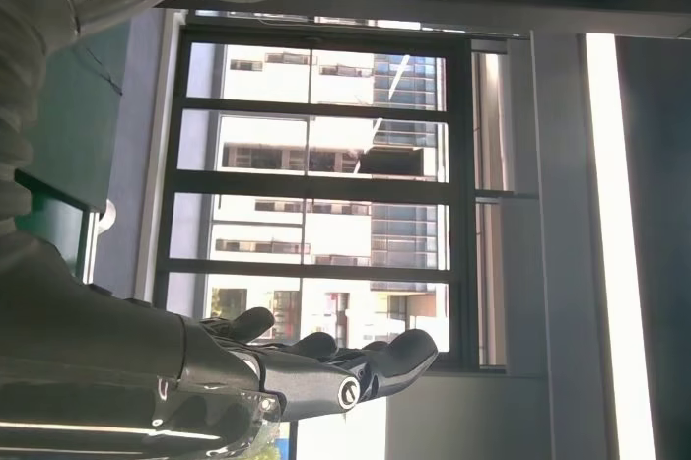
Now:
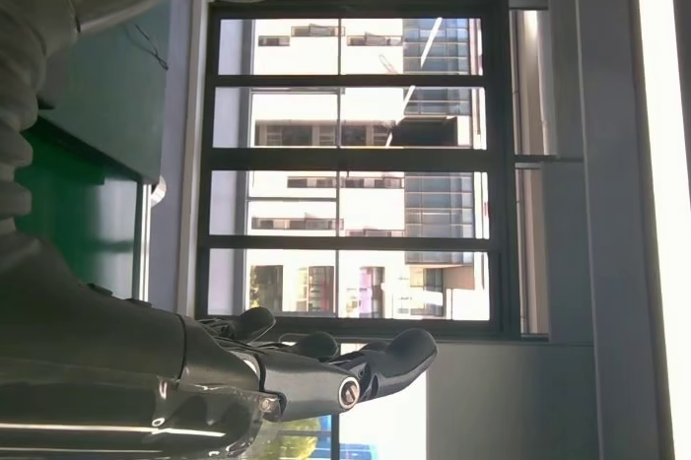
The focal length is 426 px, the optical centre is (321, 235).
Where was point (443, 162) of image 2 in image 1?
[407, 192]
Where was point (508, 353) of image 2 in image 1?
[466, 384]
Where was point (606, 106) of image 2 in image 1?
[560, 147]
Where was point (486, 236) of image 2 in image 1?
[448, 267]
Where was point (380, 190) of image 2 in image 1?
[346, 216]
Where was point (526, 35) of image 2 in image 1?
[488, 77]
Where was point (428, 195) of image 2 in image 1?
[394, 223]
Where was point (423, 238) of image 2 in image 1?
[388, 266]
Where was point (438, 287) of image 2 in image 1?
[401, 314]
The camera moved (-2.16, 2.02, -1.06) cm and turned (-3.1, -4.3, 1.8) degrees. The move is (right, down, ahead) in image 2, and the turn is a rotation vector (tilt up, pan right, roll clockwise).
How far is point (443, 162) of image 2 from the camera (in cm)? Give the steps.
In image 1: (407, 192)
Lens distortion: small
Without the rotation = (407, 192) rotated by (3.1, 4.3, -1.8) degrees = (440, 164)
Shift in x = 440 - 443 = -3 px, too small to triangulate
Estimated depth ≈ 273.4 cm
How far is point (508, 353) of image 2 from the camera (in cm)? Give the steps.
In image 1: (466, 384)
Lens distortion: small
Without the rotation = (466, 384) rotated by (3.1, 4.3, -1.8) degrees = (504, 357)
Shift in x = 504 - 508 = -4 px, too small to triangulate
Estimated depth ≈ 239.1 cm
